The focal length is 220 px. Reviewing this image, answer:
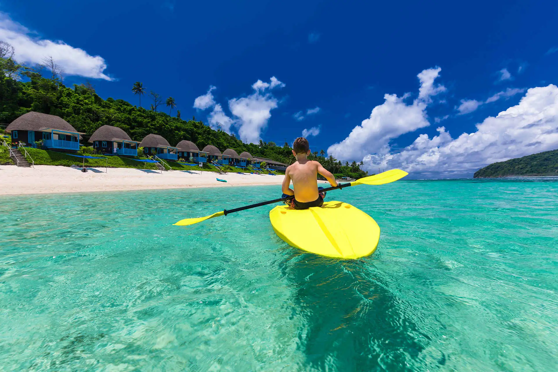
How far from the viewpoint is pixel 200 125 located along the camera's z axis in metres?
67.9

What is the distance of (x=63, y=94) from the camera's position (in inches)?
1681

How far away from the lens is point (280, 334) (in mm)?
2078

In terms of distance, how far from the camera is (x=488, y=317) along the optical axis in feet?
7.58

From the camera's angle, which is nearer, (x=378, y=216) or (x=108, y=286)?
(x=108, y=286)

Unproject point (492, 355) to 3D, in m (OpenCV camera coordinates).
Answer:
(1.79, 1.43, 1.81)

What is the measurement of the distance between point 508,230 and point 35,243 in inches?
462

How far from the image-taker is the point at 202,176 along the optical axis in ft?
101

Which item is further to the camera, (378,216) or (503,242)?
(378,216)

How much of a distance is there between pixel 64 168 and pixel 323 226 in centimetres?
2721

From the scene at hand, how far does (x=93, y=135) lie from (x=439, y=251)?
147ft

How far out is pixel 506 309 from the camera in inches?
96.9

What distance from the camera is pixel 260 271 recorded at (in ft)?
11.3

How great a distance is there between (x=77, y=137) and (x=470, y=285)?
132 feet

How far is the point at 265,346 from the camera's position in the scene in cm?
193

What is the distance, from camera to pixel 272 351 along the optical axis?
6.15ft

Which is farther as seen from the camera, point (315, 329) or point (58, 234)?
point (58, 234)

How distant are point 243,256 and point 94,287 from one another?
222 centimetres

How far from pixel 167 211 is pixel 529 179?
102091mm

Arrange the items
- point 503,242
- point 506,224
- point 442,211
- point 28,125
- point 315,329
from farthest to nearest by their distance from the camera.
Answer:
point 28,125
point 442,211
point 506,224
point 503,242
point 315,329

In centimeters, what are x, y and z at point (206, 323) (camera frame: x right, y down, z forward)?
(-76, 144, 225)

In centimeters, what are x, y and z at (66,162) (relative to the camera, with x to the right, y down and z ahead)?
(-2305, -258, 2344)

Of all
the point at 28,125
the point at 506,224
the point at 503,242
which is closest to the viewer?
the point at 503,242
